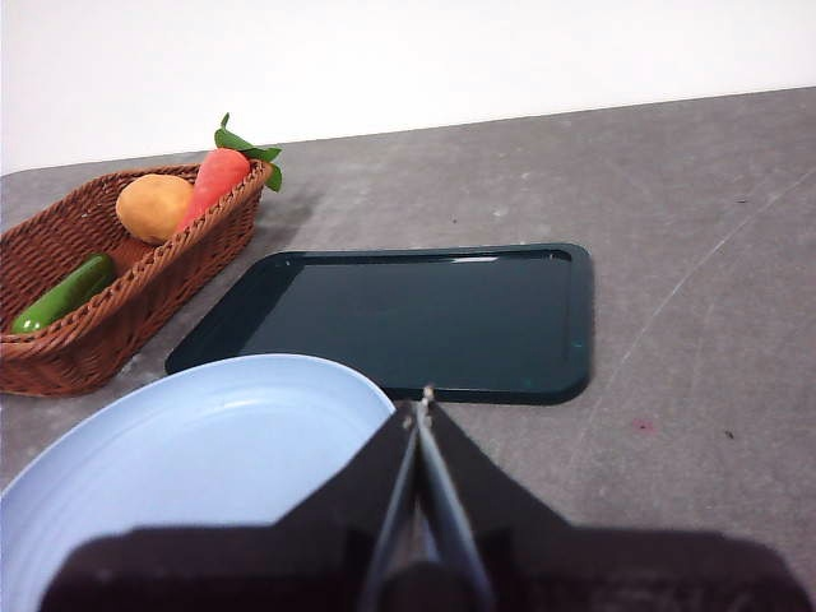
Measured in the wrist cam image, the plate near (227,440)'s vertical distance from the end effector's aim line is 10.9 centimeters down.
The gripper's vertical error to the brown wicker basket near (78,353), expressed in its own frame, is 7.5 centimeters down.
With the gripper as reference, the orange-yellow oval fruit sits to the left.
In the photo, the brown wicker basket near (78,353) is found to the left of the gripper.
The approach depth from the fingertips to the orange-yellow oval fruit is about 37.4 centimeters.
